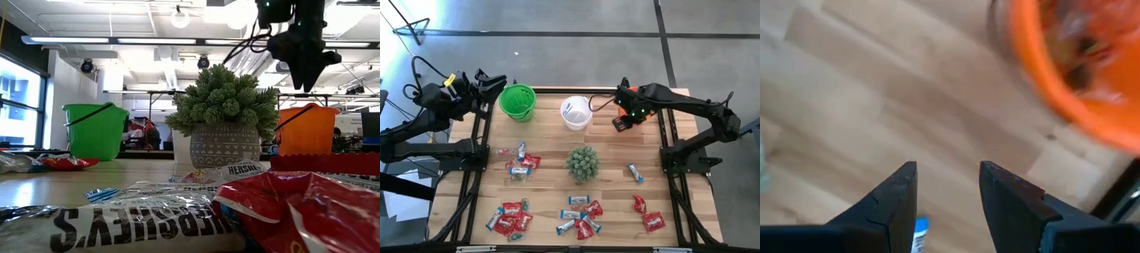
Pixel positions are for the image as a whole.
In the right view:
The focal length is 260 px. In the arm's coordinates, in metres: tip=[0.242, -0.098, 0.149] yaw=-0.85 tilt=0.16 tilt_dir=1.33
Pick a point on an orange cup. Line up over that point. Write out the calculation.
Orange cup: pixel (1101, 40)
Where the gripper would land: (953, 111)
Error right in the picture ~ 0.130 m
Error up in the picture ~ 0.069 m
Picture right, in the arm's axes = (cos(yaw), sin(yaw)) = (cos(-0.85), sin(-0.85)) = (0.660, -0.751)
Picture up, in the arm's axes = (-sin(yaw), cos(yaw)) = (0.751, 0.660)
Move = error right * picture right + error up * picture up = 0.130 * (0.660, -0.751) + 0.069 * (0.751, 0.660) = (0.138, -0.052) m
Goal = tip + move = (0.242, -0.098) + (0.138, -0.052) = (0.380, -0.150) m
Length of the move = sqrt(0.138**2 + (-0.052)**2) = 0.147 m
Lined up already (within 0.02 m)? 0.147 >= 0.02, so no
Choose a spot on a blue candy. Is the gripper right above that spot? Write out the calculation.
Blue candy: pixel (920, 245)
Where the gripper would land: (953, 111)
Error right in the picture ~ -0.032 m
Error up in the picture ~ -0.152 m
Picture right, in the arm's axes = (cos(yaw), sin(yaw)) = (cos(-0.85), sin(-0.85)) = (0.660, -0.751)
Picture up, in the arm's axes = (-sin(yaw), cos(yaw)) = (0.751, 0.660)
Move = error right * picture right + error up * picture up = -0.032 * (0.660, -0.751) + (-0.152) * (0.751, 0.660) = (-0.135, -0.076) m
Goal = tip + move = (0.242, -0.098) + (-0.135, -0.076) = (0.107, -0.174) m
Length of the move = sqrt((-0.135)**2 + (-0.076)**2) = 0.155 m
Lined up (within 0.02 m)? 0.155 >= 0.02, so no
